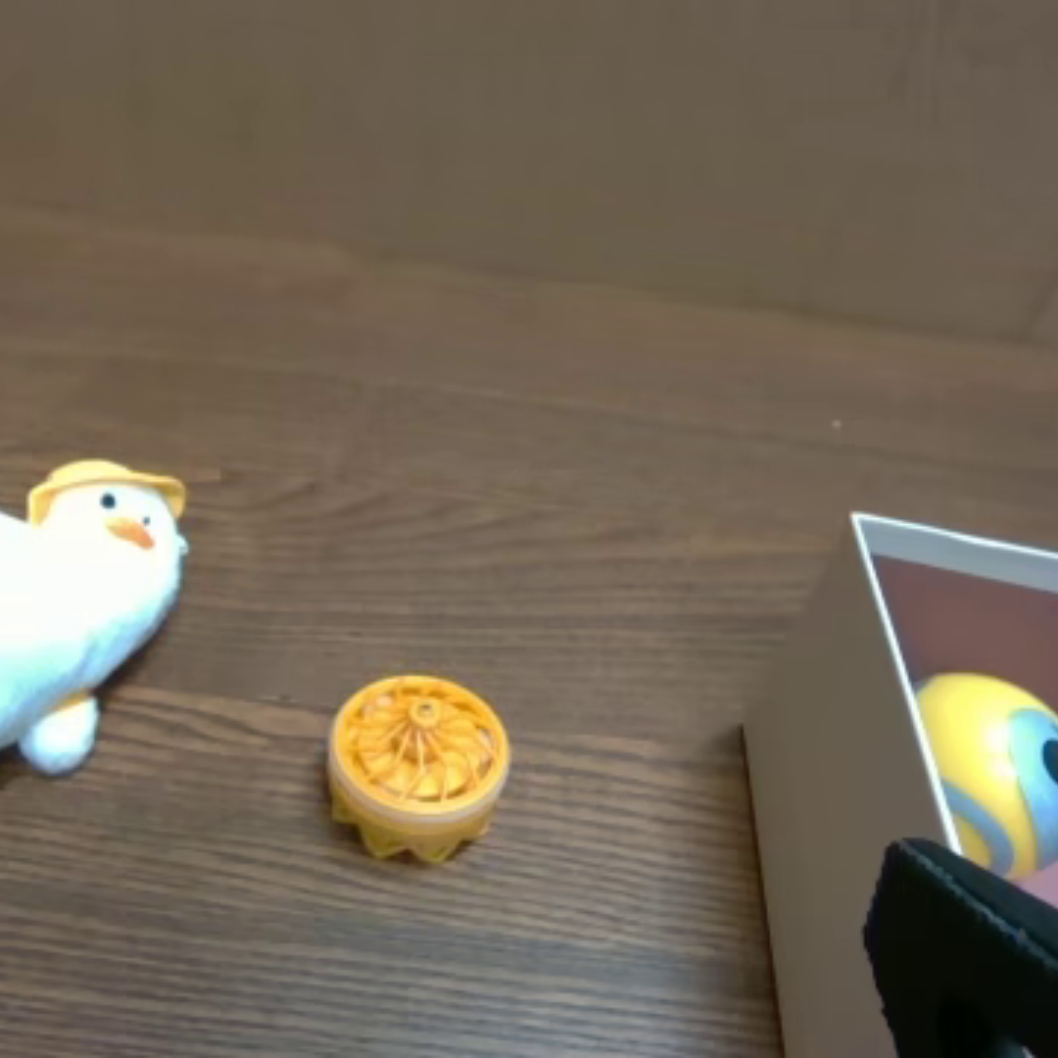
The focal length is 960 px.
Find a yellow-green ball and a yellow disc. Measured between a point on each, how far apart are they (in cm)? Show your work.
Yellow-green ball: pixel (1006, 750), depth ≈ 25.3 cm
Yellow disc: pixel (418, 736), depth ≈ 27.5 cm
Gap across the image ≈ 15.7 cm
Depth gap = 27.5 - 25.3 = 2.2 cm
Total distance = sqrt(gap across the image^2 + depth gap^2) = sqrt(15.7^2 + 2.2^2) = 15.9 cm
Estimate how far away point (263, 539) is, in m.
0.37
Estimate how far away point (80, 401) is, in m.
0.43
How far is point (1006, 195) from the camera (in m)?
0.55
